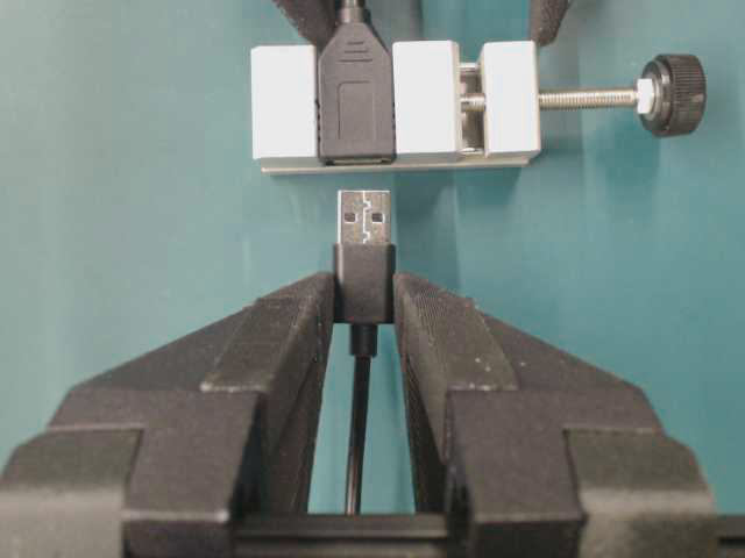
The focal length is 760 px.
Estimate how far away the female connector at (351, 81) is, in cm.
15.2
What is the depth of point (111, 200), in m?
0.188
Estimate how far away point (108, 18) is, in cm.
19.0
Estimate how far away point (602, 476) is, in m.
0.072
